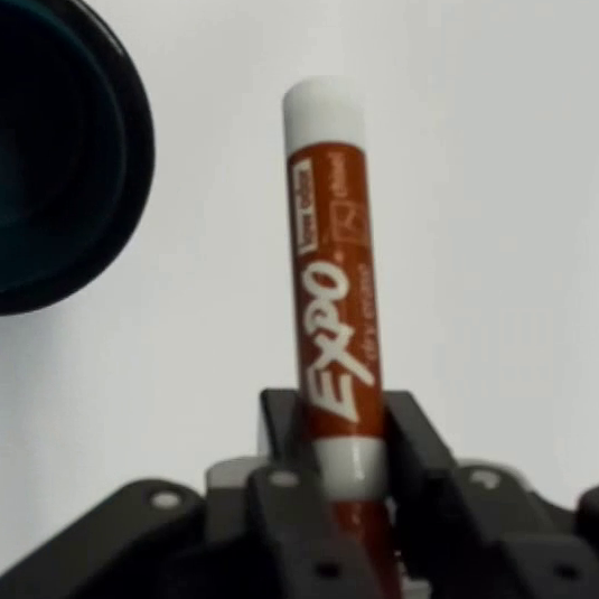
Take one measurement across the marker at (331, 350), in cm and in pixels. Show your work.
True span ≈ 1.5 cm
Endpoints: (298, 353), (379, 347)
Span in pixels = √((379 − 298)² + (353 − 347)²) = 81 px
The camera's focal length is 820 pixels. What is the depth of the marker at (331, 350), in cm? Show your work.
Distance = focal length × true span ÷ span in pixels = 820 × 1.5 ÷ 81 = 15.2 cm
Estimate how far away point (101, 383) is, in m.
0.37
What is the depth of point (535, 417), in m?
0.43
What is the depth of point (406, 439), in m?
0.14
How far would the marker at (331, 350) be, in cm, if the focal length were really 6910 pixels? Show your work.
Distance = focal length × true span ÷ span in pixels = 6910 × 1.5 ÷ 81 = 128.0 cm
